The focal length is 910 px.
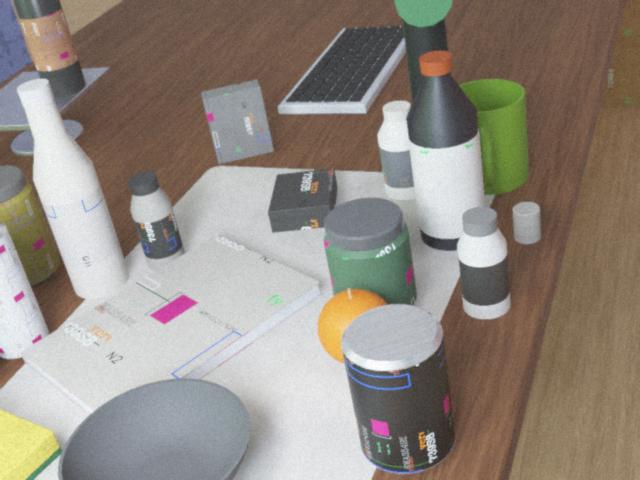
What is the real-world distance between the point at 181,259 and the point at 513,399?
1.318 ft

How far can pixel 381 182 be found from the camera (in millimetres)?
1079

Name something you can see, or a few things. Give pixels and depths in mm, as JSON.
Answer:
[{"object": "jar", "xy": [370, 250], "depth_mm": 805}, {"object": "book", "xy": [171, 323], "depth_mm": 880}]

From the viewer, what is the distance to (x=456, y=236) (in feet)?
3.028

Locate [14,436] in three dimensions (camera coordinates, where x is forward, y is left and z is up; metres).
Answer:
(0.759, 0.254, -0.163)

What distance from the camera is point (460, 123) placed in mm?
862

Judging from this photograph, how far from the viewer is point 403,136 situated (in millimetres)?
997

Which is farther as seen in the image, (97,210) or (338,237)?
(97,210)

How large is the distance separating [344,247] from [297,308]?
109 millimetres

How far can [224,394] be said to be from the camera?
73.8 centimetres

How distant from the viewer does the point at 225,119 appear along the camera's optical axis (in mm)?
1164

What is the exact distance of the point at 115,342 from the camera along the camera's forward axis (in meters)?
0.869

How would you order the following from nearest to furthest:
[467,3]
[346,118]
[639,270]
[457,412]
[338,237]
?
1. [457,412]
2. [338,237]
3. [346,118]
4. [467,3]
5. [639,270]

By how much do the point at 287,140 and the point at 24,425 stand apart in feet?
1.884

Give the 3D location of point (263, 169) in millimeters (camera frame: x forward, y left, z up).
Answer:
(1159, 72, 89)

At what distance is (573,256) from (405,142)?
1.041m

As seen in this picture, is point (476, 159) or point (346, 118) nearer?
point (476, 159)

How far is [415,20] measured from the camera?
39.82 inches
